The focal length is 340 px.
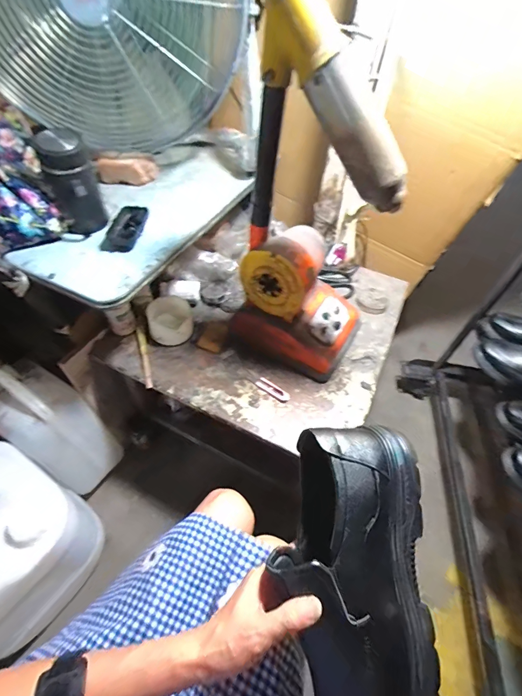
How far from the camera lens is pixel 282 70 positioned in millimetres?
396

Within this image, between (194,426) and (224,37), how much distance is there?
88.5 cm

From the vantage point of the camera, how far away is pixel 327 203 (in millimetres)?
806

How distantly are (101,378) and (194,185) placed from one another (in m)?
0.495

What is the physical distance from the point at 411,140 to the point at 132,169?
1.969ft

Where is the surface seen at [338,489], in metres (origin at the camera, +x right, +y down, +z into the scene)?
(0.065, 0.119, 0.283)

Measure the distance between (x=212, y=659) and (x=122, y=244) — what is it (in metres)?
0.563

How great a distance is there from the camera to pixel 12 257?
55.5 cm

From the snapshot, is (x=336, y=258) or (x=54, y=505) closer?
(x=54, y=505)

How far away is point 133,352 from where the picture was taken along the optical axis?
26.96 inches

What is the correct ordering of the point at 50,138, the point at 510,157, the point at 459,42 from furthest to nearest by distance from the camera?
the point at 510,157 → the point at 459,42 → the point at 50,138

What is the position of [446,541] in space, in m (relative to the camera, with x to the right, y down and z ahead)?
(0.481, 0.501, 0.870)

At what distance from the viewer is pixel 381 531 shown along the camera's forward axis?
0.277 meters

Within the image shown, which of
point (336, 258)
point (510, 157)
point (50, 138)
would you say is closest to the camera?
point (50, 138)

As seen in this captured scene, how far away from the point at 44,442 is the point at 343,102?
78.4cm

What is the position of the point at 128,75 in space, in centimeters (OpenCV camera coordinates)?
(-23.8, -49.3, 60.7)

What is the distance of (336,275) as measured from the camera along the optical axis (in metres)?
0.875

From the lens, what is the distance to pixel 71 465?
75.8cm

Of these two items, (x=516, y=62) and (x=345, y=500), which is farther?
(x=516, y=62)

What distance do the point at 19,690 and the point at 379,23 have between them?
956 mm

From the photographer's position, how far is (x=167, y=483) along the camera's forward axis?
973 mm

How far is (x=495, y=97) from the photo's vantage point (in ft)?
1.998

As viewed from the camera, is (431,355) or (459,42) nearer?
(459,42)
